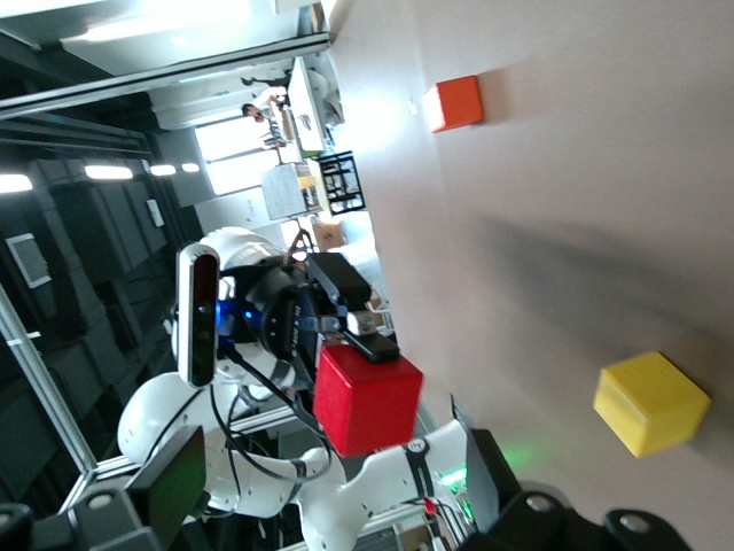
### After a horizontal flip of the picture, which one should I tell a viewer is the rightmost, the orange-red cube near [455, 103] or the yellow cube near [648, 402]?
the orange-red cube

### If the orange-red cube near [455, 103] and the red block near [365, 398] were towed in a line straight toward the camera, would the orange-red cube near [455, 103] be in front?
no

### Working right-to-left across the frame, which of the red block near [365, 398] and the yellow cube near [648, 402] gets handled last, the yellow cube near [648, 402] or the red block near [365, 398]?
the red block

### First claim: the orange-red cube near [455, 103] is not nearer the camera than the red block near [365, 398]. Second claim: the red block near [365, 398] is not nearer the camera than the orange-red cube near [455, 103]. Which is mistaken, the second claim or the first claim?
the second claim

